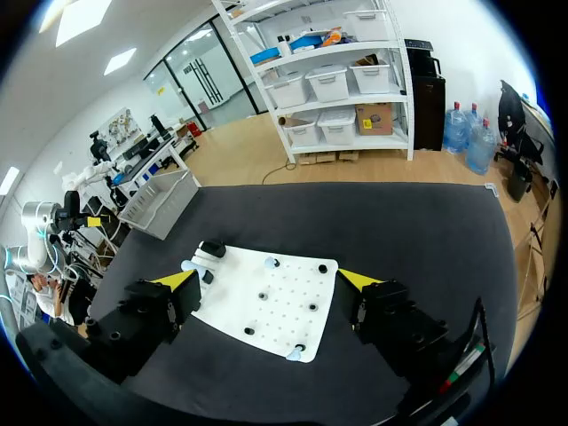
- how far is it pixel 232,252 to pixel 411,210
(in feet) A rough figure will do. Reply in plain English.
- Estimated: 1 ft.
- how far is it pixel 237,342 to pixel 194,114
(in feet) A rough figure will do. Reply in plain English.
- Estimated: 15 ft.
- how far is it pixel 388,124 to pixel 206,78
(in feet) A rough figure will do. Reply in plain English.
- Estimated: 11 ft.
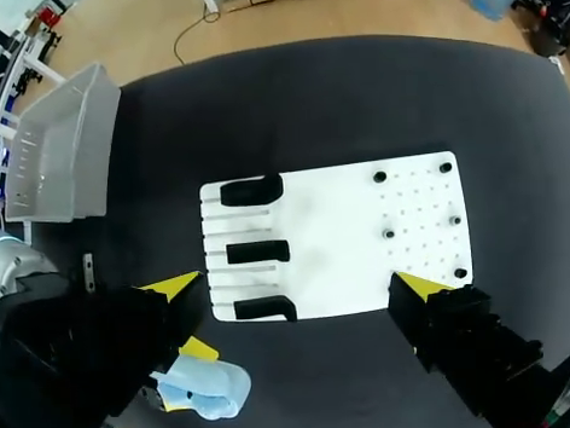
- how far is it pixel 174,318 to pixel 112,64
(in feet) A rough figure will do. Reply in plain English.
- Estimated: 7 ft.
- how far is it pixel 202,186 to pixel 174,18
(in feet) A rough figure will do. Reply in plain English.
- Estimated: 6 ft.
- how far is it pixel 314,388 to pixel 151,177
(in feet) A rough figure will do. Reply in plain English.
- Estimated: 1 ft.
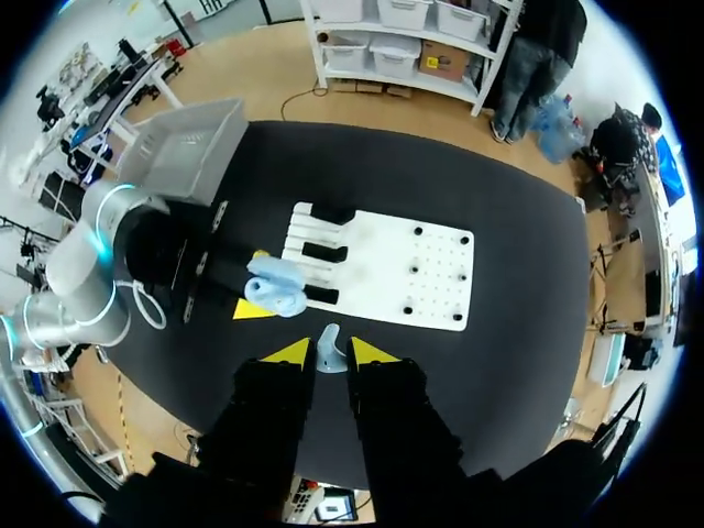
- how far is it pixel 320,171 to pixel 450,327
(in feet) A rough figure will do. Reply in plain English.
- Estimated: 1 ft.
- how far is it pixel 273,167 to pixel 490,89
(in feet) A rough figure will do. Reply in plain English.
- Estimated: 6 ft.
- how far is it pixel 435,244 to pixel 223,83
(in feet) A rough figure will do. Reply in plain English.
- Estimated: 8 ft.
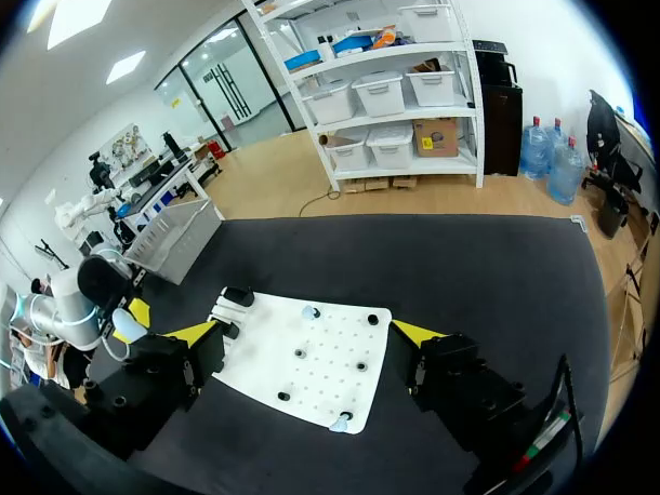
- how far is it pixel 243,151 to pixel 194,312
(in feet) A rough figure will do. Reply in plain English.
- Estimated: 13 ft.
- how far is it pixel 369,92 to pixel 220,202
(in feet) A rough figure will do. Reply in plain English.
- Estimated: 7 ft.
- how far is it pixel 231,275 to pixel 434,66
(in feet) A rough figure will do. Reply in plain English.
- Estimated: 5 ft.
